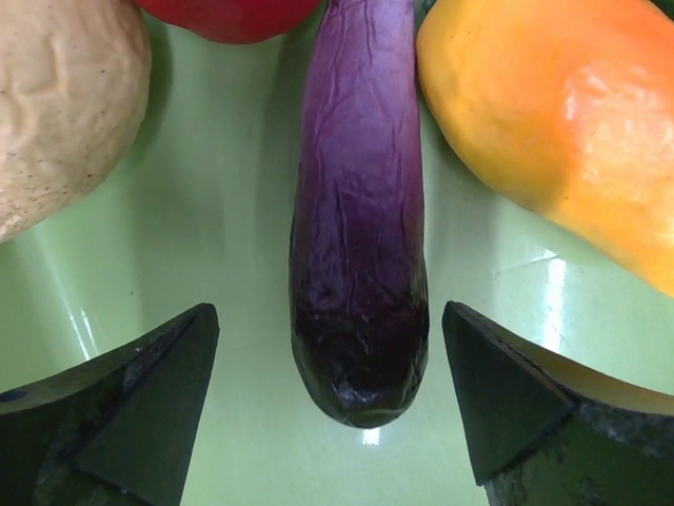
Tell me which of pixel column 160, row 250 and the purple eggplant located at column 360, row 211 is more distant from the lens.
Pixel column 160, row 250
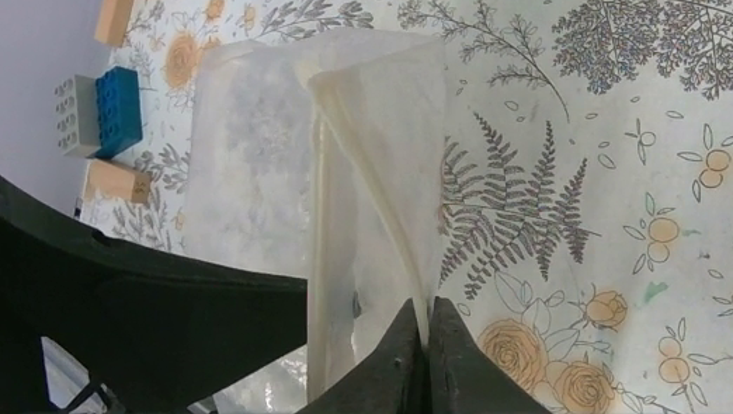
Tell me which of the bag located at column 253, row 105 and pixel column 492, row 181 is more distant from the lens.
The bag located at column 253, row 105
